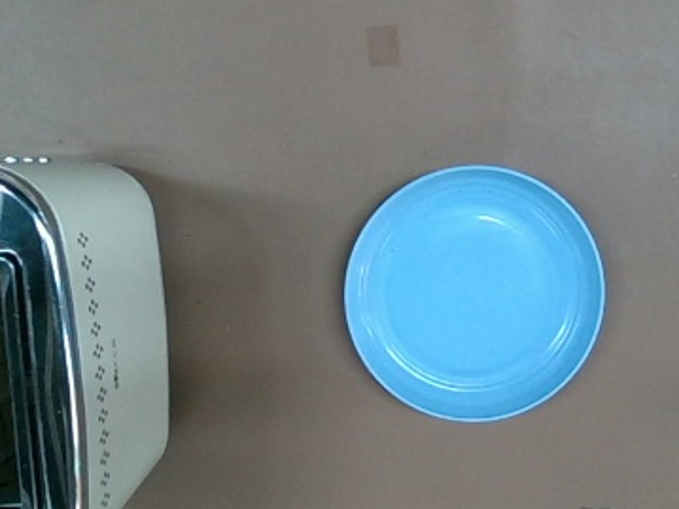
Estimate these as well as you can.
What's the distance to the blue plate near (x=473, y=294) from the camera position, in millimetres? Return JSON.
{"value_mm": 567}
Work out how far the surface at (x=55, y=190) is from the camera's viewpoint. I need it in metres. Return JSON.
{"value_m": 0.429}
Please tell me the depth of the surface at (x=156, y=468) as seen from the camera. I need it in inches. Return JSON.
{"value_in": 24.0}
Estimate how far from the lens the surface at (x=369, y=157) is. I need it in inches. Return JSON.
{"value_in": 22.2}
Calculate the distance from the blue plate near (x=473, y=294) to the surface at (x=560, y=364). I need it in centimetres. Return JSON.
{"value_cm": 8.8}
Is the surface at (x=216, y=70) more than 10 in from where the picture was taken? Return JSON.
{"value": true}
